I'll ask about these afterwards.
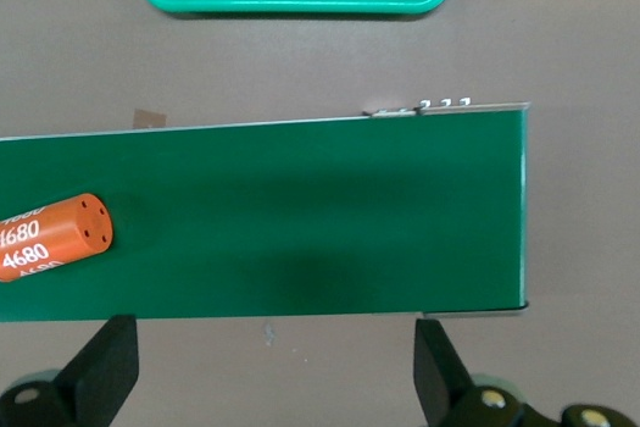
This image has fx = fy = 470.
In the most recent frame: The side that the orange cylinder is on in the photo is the left.
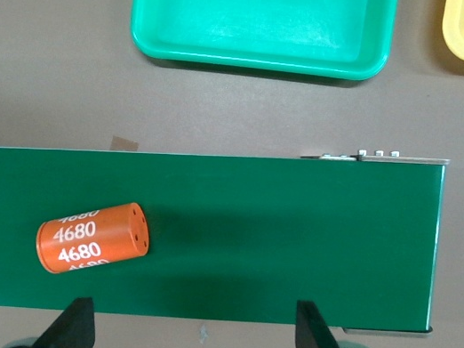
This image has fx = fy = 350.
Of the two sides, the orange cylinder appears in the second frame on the left.
